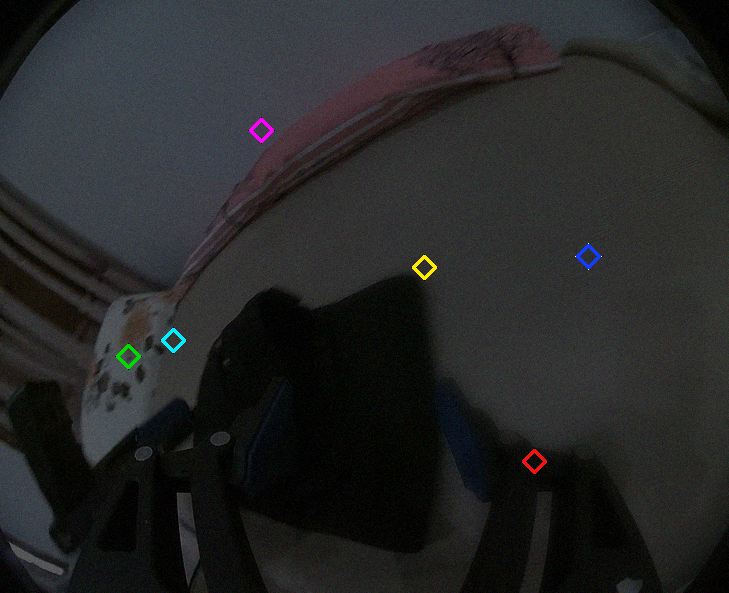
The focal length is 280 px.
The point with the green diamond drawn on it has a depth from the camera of 616 millimetres.
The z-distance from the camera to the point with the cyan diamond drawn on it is 616 millimetres.
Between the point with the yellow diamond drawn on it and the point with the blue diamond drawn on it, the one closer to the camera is the point with the blue diamond drawn on it.
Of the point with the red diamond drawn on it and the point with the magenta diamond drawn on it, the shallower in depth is the point with the red diamond drawn on it.
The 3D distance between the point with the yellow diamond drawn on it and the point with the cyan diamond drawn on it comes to 681 millimetres.
